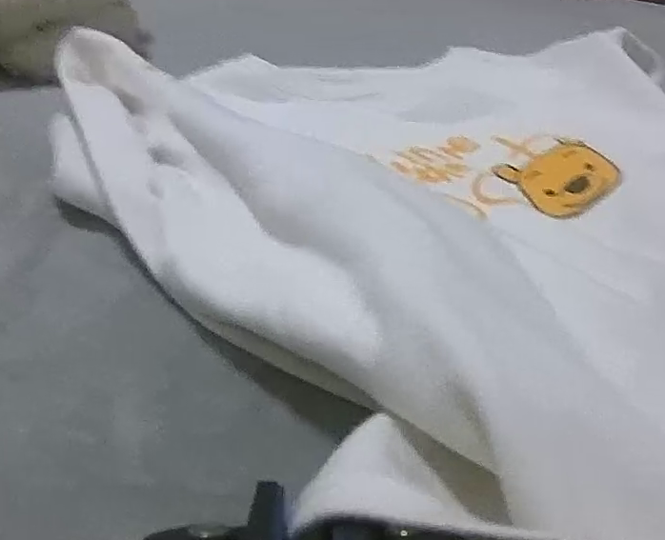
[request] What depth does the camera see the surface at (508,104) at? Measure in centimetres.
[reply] 38.1
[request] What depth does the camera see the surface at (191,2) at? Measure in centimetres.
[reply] 72.5
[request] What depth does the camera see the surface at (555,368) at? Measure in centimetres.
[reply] 15.7
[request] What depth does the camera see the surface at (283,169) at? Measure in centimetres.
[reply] 25.8
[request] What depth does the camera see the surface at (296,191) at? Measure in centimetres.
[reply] 24.5
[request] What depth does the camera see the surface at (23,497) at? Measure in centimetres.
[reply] 17.1
